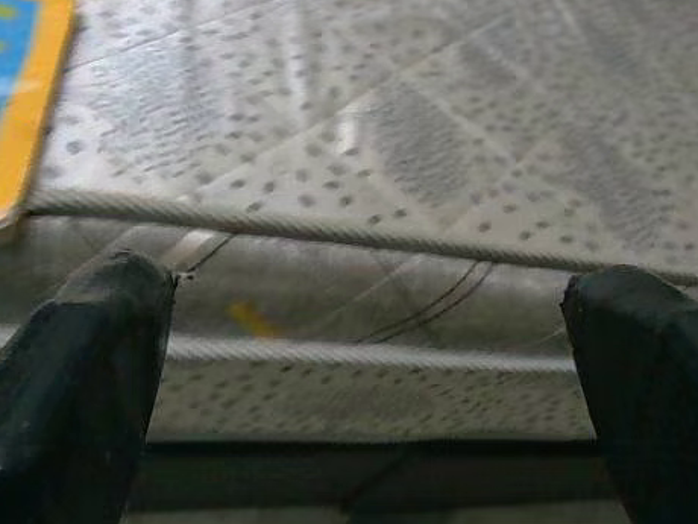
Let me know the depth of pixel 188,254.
approx. 11.4 in

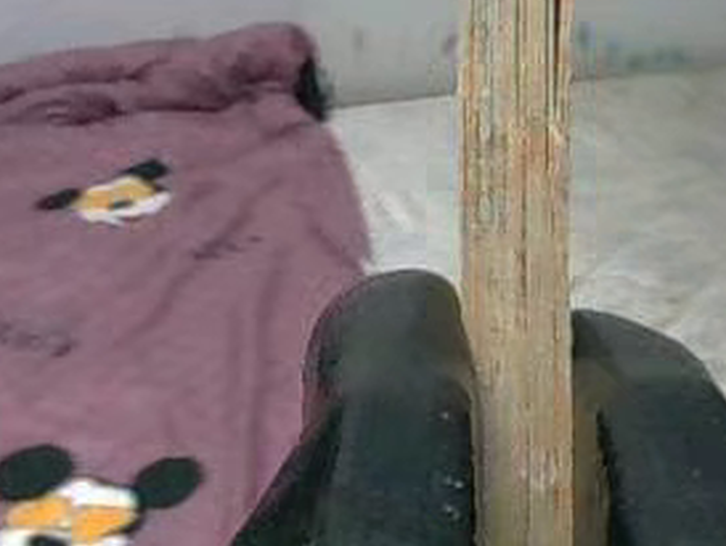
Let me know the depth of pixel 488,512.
approx. 3.1 in

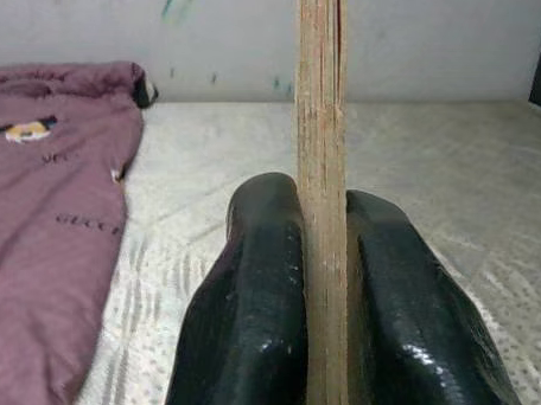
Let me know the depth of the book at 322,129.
approx. 3.2 in

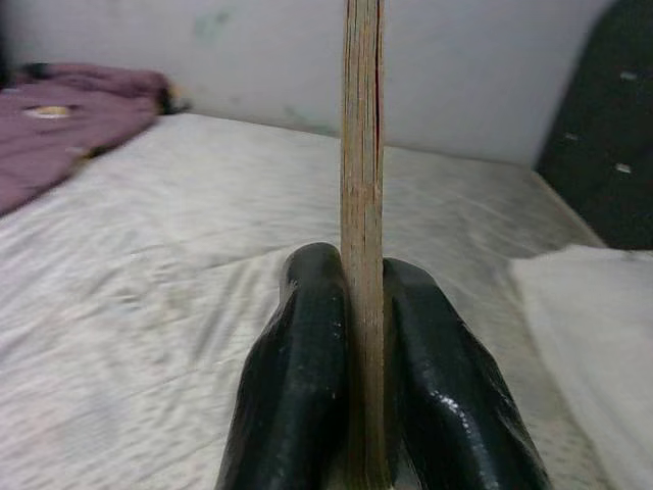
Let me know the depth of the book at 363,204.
approx. 3.1 in

